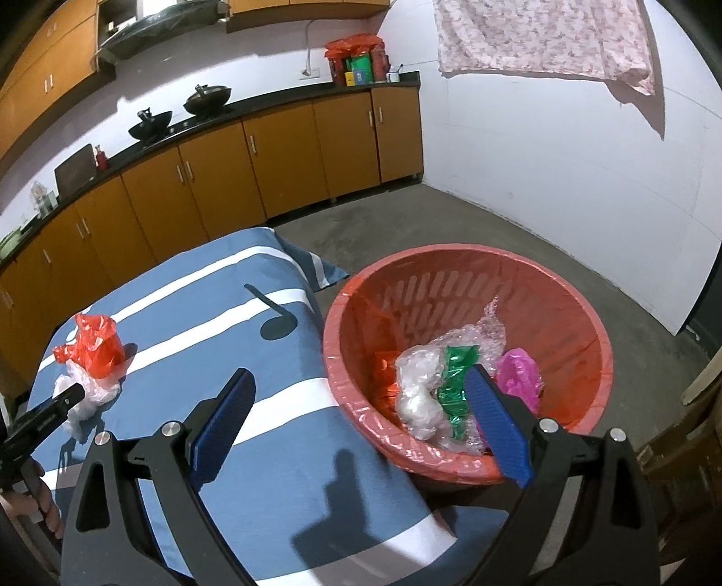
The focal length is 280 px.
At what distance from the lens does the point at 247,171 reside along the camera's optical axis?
4.548ft

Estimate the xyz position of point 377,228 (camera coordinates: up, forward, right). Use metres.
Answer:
(0.353, 1.504, 0.092)

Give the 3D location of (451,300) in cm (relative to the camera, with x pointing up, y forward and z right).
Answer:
(-1.1, 37.6, 12.5)

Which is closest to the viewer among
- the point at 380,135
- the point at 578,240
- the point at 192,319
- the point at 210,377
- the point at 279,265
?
the point at 210,377

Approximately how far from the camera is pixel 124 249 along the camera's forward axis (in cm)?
121.2

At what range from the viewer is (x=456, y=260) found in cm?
34.4

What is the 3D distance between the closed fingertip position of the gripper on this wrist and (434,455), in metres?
0.078

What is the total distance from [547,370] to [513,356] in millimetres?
120

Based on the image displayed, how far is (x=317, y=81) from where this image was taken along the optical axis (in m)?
1.678

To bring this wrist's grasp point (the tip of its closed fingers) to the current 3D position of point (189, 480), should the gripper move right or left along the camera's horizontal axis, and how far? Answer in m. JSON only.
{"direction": "left", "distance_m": 0.044}

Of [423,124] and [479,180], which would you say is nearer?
[479,180]

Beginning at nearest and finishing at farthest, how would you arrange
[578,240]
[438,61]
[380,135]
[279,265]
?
[279,265], [578,240], [438,61], [380,135]

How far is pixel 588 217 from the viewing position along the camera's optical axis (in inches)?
36.32

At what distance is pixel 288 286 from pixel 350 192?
1599 millimetres

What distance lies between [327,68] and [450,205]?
1453 millimetres

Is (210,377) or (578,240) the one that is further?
(578,240)

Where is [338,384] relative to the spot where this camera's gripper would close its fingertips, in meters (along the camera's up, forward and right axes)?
(-0.031, 0.069, -0.018)

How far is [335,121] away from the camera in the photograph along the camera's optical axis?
144.7 cm

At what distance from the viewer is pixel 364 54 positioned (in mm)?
1478

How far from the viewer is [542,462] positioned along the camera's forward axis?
0.050m

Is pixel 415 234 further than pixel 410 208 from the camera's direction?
No

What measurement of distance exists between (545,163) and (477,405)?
4.637 ft

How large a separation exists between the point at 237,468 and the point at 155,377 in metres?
0.152

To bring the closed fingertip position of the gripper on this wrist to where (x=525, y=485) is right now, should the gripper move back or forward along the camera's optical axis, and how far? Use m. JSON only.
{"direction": "back", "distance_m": 0.079}

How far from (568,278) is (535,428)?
1.265 meters

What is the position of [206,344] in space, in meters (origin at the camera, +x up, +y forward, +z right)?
(-0.053, 0.254, -0.159)

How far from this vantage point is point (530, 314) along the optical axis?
12.36 inches
